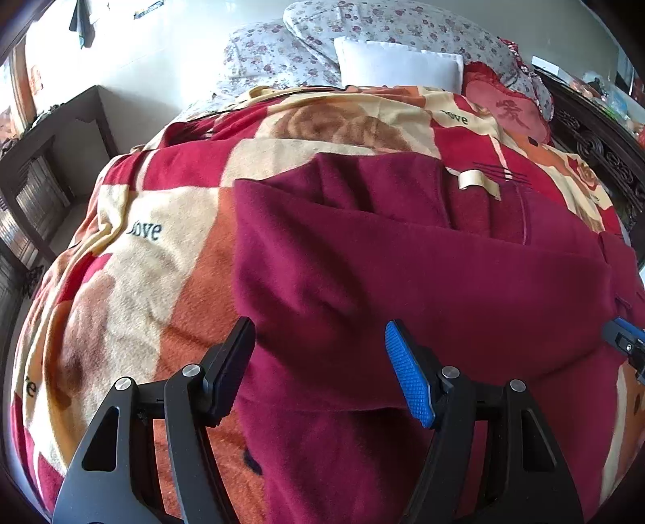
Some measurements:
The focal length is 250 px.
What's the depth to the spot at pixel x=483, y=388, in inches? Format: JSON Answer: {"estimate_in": 2.6}
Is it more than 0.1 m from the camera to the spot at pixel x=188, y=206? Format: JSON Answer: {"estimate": true}
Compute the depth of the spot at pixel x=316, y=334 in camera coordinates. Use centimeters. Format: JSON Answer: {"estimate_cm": 13.2}
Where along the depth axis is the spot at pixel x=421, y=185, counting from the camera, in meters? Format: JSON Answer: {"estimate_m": 0.181}
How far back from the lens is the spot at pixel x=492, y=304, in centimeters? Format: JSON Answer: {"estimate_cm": 14.4}
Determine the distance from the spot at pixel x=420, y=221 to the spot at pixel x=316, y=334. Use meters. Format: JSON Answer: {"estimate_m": 0.115}
